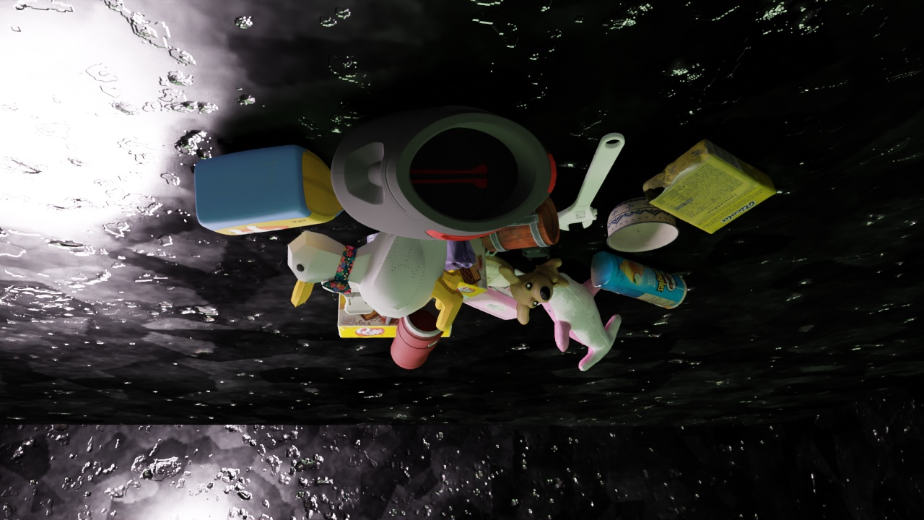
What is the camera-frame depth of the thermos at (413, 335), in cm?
125.2
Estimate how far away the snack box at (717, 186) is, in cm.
99.7
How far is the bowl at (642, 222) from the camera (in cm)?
109.7
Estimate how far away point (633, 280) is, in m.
1.291
